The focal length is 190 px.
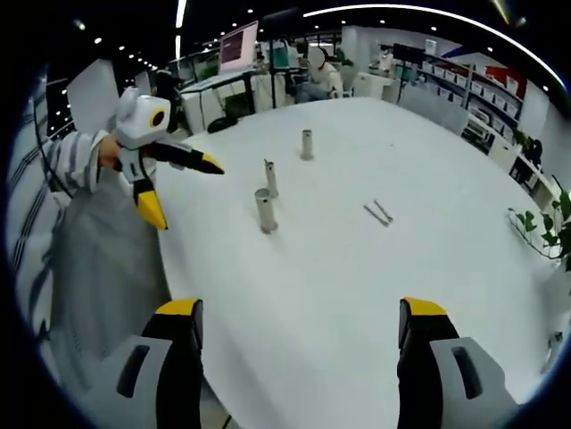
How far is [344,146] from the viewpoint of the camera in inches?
17.21

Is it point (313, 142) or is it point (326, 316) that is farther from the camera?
point (313, 142)

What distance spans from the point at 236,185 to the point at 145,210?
0.702 feet

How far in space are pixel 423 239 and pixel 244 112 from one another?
252.7 centimetres

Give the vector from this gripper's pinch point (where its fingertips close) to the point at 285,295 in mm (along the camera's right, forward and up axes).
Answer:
(-15, 78, -26)

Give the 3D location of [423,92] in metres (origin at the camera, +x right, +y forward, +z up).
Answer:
(0.724, 0.705, 0.710)

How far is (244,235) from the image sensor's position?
0.26 m

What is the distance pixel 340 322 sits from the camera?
0.18m

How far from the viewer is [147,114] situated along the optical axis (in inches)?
5.98

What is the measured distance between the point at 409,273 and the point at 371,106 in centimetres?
83.6

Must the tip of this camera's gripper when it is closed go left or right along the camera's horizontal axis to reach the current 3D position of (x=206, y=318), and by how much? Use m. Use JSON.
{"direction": "left", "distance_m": 0.107}

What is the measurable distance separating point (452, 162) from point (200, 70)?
491.7 centimetres

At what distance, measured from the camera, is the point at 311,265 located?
22.8 cm

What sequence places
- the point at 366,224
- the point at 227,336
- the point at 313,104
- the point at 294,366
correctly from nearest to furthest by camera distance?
1. the point at 294,366
2. the point at 227,336
3. the point at 366,224
4. the point at 313,104

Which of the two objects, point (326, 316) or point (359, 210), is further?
point (359, 210)

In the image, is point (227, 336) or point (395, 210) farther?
point (395, 210)

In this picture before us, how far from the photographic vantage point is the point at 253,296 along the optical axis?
0.20m

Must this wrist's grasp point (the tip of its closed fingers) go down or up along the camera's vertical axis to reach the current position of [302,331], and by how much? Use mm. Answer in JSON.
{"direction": "down", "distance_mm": 57}

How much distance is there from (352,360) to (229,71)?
3.492 feet

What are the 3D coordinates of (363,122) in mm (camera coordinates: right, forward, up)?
(236, 566, 329)

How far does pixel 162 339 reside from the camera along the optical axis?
5.5 centimetres

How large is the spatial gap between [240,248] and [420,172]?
0.42m

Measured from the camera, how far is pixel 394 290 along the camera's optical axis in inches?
7.76

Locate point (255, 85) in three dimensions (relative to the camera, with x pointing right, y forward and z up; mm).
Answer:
(-445, 1711, 1488)

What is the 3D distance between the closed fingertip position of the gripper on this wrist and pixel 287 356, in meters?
0.09

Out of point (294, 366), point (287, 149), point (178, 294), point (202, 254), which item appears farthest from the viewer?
point (287, 149)

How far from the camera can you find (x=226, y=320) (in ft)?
0.60
